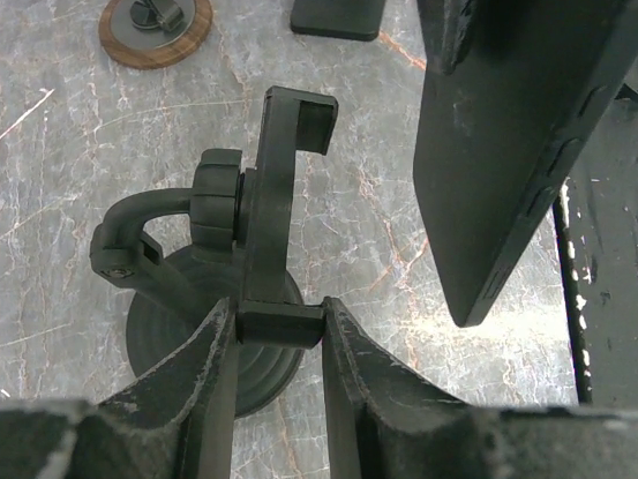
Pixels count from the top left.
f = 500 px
I need to know which is nearer the camera, the spot at (x=323, y=462) or the spot at (x=97, y=126). Answer in JSON. Answer: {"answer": "spot at (x=323, y=462)"}
At what distance from the camera does the spot at (x=562, y=133) appear in centimeters? Answer in JSON. Answer: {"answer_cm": 8.7}
Which has the larger distance to the camera, the spot at (x=261, y=332) or the spot at (x=319, y=444)? Answer in JSON. Answer: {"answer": "spot at (x=319, y=444)"}
Distance from the spot at (x=511, y=298) to the spot at (x=323, y=462) in centimeters? Answer in JSON. Answer: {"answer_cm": 15.0}
